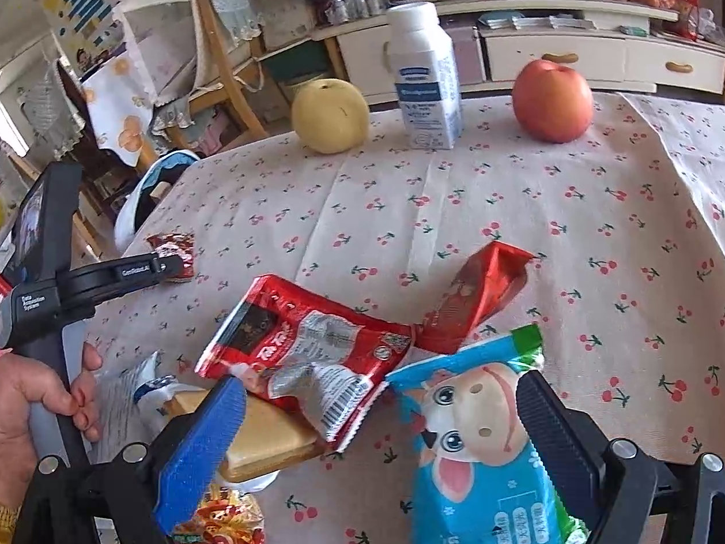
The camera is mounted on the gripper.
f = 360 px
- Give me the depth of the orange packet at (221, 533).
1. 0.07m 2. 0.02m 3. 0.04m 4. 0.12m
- 4.
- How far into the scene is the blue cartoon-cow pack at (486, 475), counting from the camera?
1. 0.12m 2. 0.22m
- 1.
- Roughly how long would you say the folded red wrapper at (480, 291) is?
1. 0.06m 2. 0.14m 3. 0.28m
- 1.
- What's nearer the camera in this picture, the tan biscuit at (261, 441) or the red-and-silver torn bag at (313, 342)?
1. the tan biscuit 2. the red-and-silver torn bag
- 1.
